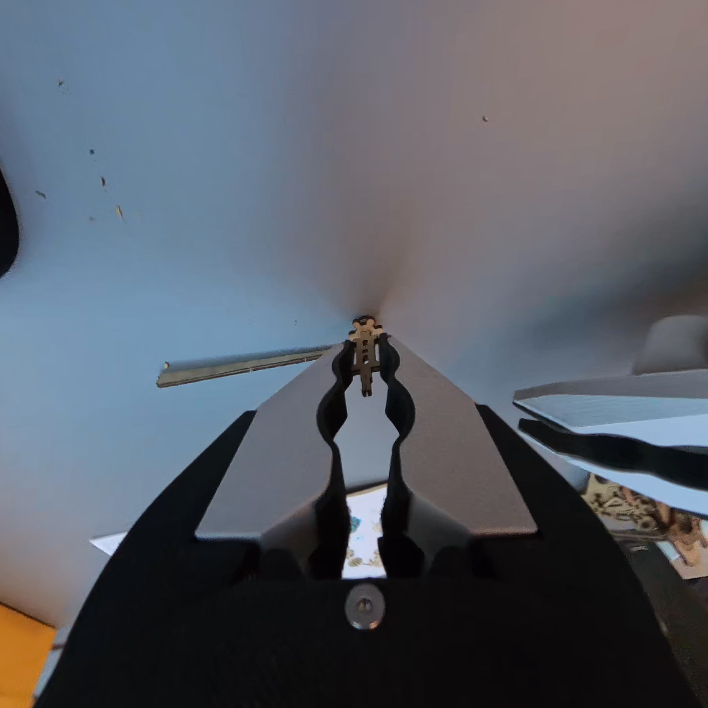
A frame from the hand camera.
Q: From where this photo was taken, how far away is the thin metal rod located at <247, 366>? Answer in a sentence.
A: It's 17.2 cm away.
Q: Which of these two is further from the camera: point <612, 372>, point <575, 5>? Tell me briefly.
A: Probably point <612, 372>.
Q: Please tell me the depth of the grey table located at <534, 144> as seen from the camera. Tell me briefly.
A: Approximately 12.6 cm.
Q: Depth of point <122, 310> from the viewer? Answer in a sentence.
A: It's about 15.4 cm away.
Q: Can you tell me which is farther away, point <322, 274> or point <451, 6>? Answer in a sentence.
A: Point <322, 274> is deeper.
